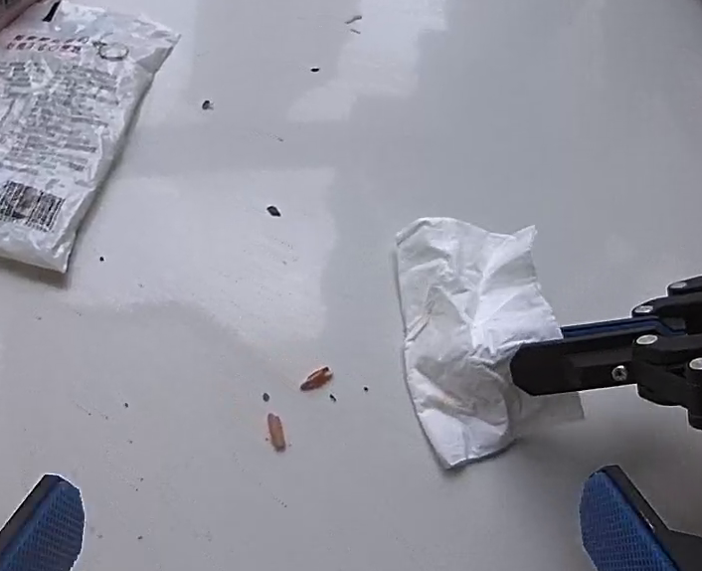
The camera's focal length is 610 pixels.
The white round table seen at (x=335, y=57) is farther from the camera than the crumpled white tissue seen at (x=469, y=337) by 3.3 inches.
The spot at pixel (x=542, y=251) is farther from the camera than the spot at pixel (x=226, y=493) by 3.7 inches.
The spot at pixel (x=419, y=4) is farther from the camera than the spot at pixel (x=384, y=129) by 2.8 inches.
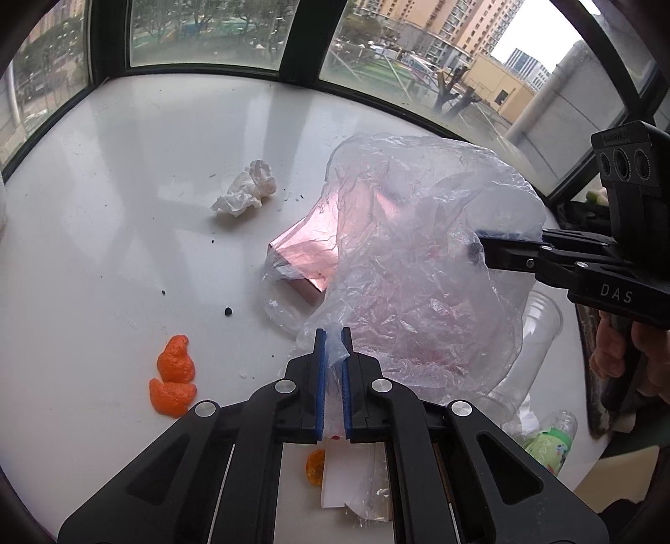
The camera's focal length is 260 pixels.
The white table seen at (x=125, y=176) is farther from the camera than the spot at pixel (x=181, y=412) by 2.8 inches.
